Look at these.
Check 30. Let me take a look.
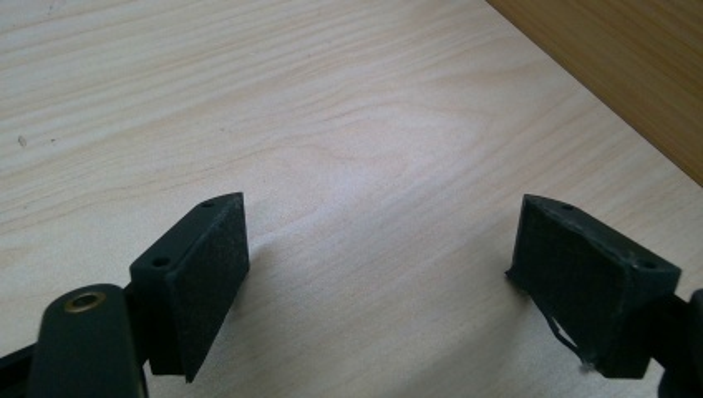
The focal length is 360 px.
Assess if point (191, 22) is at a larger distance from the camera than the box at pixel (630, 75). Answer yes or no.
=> yes
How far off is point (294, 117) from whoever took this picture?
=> 13.1 centimetres
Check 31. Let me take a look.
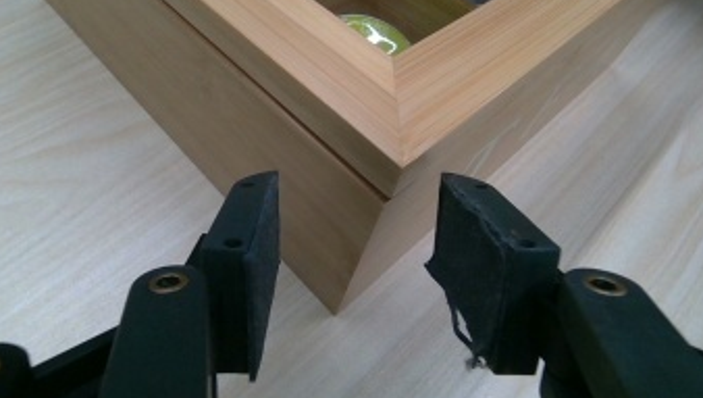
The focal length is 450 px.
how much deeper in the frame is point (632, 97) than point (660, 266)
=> 6.1 centimetres
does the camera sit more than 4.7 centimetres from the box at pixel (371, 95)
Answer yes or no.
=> yes
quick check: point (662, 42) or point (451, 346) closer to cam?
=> point (451, 346)
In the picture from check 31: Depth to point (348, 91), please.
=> 9.9 centimetres
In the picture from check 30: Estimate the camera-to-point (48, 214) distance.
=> 11.3 centimetres
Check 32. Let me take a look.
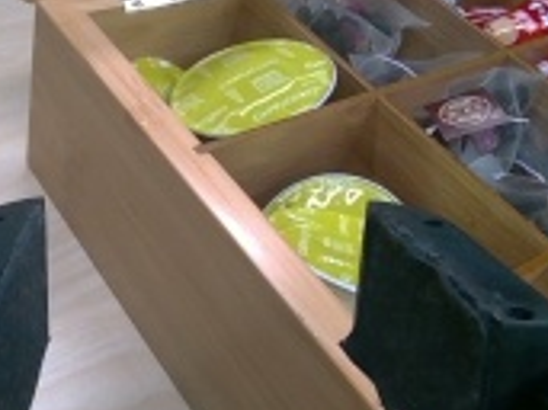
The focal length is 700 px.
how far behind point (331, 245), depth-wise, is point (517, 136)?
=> 6.3 centimetres
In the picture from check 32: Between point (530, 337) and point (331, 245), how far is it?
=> 11.3 centimetres
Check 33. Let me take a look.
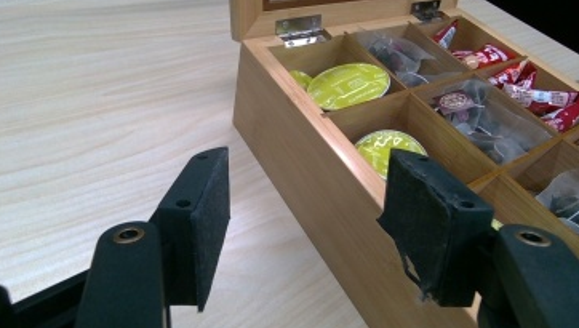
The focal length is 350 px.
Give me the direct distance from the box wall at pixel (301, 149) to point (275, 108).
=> 3.2 centimetres
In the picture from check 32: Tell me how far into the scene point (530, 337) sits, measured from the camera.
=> 7.7 centimetres
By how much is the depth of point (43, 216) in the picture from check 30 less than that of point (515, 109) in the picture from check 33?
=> 12.1 centimetres
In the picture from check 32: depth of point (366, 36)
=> 24.9 centimetres
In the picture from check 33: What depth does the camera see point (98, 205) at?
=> 21.0 centimetres
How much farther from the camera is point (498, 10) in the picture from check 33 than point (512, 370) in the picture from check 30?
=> 45.5 centimetres
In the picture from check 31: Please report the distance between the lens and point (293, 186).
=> 12.8 centimetres
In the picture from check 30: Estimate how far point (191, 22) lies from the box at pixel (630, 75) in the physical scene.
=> 17.2 centimetres
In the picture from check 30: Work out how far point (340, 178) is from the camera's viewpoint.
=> 11.8 centimetres
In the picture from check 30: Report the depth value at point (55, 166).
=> 12.1 centimetres
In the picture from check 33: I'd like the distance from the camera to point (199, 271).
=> 7.5 centimetres
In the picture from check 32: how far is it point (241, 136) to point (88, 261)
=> 8.3 centimetres
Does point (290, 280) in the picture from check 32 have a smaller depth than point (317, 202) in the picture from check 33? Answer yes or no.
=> yes
